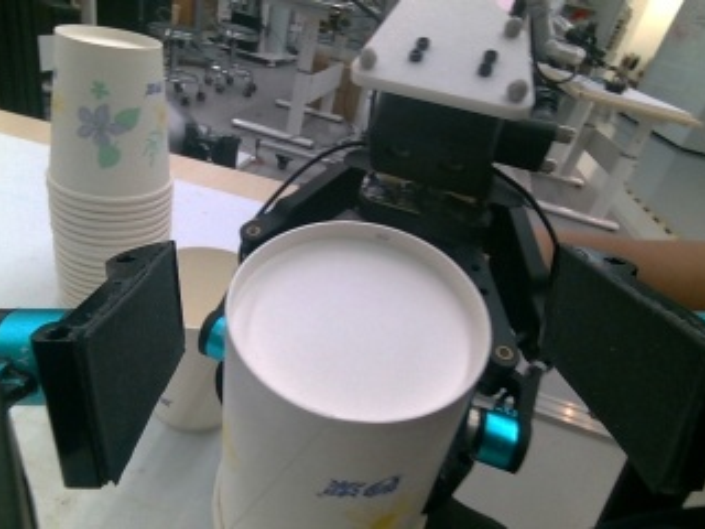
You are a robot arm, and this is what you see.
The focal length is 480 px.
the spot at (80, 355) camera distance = 6cm
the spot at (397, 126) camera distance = 15cm
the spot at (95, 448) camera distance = 7cm
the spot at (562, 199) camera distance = 294cm
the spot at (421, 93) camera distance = 14cm
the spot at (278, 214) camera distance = 18cm
